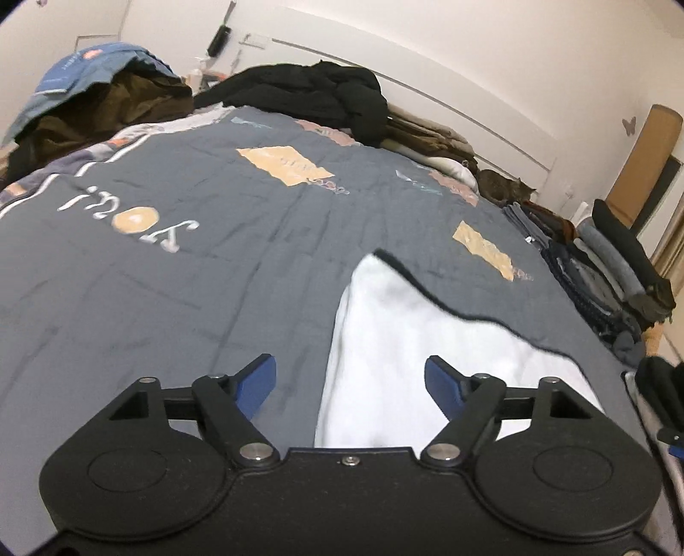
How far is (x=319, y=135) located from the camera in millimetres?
983

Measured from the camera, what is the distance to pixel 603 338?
25.26 inches

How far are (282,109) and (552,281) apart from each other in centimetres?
111.7

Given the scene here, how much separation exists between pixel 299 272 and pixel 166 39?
75.86 inches

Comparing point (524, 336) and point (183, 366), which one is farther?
point (524, 336)

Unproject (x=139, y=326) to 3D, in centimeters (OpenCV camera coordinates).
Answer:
(-18.0, 3.8, 22.8)

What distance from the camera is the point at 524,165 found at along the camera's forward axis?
5.071 feet

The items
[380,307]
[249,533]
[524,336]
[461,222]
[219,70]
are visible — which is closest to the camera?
[249,533]

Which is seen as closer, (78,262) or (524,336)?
(78,262)

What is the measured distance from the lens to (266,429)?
0.698 feet

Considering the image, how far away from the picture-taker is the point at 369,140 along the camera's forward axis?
1144 mm

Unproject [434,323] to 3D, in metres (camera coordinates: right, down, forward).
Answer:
(0.101, 0.050, 0.376)

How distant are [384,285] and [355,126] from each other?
3.138ft

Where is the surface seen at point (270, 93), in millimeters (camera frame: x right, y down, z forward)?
(-312, -733, 1062)

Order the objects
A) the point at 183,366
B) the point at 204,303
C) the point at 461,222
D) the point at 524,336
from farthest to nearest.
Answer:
the point at 461,222, the point at 524,336, the point at 204,303, the point at 183,366

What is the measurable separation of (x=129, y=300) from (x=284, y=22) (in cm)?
166.0

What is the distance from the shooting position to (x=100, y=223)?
0.291m

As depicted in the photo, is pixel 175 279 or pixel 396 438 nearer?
pixel 396 438

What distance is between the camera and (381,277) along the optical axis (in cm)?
39.7

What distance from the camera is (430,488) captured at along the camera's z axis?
46 millimetres

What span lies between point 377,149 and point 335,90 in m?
0.321

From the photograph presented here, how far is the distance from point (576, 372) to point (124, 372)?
592 mm

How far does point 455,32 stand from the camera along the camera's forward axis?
47.63 inches
